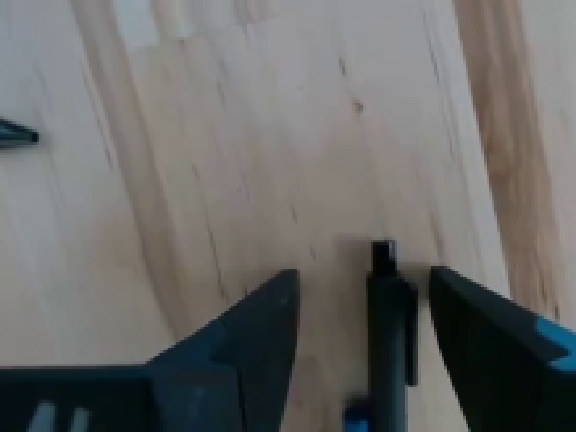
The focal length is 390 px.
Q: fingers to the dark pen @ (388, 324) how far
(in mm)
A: approx 20 mm
